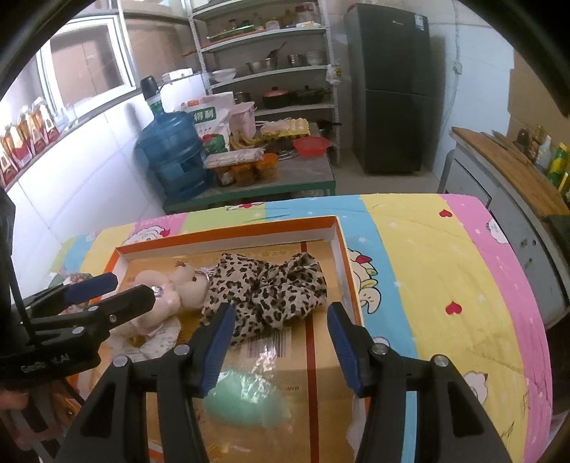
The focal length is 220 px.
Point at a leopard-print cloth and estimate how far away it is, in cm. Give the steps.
Location: (270, 295)
Edges: (205, 299), (326, 298)
Size in pixels = √((326 - 205)² + (299 - 298)²) = 121 px
True size ≈ 9.9 cm
Depth = focal length × true size / size in pixels = 220 × 9.9 / 121 = 18.0 cm
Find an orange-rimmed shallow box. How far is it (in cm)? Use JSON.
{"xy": [305, 368], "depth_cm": 14.6}
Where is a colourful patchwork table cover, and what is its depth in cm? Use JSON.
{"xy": [440, 280], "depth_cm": 17.8}
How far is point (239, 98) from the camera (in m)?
1.448
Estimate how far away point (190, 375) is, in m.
0.066
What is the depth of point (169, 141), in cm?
73.4
